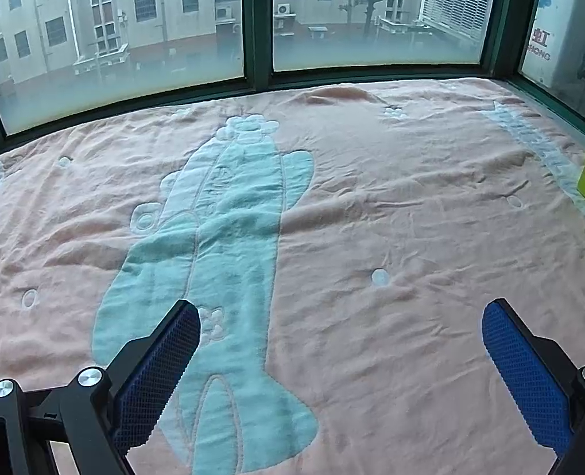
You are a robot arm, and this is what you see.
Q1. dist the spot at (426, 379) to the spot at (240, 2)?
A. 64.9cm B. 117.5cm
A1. A.

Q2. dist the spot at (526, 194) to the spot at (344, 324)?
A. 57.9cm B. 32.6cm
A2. B.

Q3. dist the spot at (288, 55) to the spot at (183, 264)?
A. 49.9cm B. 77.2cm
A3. A.

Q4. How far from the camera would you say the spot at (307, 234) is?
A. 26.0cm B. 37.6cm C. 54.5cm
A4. B.

